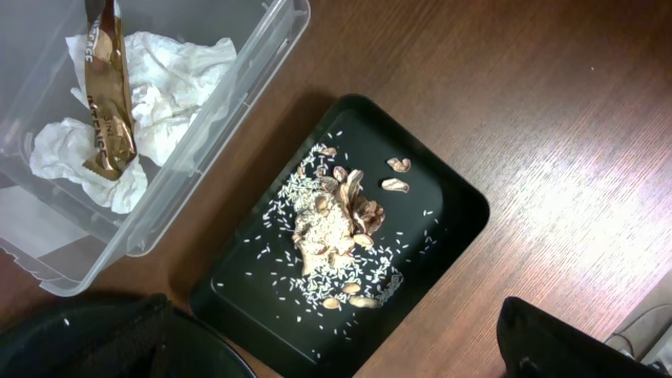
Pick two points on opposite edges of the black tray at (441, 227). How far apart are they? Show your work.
True size ~ 27.6 cm
Edge pixels: (251, 353), (425, 147)
Size in the image = sqrt((425 - 251)**2 + (353 - 147)**2) = 270 px
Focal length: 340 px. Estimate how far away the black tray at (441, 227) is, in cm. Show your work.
Depth = focal length * true size / size in the image = 340 * 27.6 / 270 = 34.8 cm
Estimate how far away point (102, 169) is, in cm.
29.2
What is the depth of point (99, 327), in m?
0.071
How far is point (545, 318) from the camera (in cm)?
7.7
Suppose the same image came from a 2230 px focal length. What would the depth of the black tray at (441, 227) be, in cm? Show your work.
Depth = focal length * true size / size in the image = 2230 * 27.6 / 270 = 228.0 cm
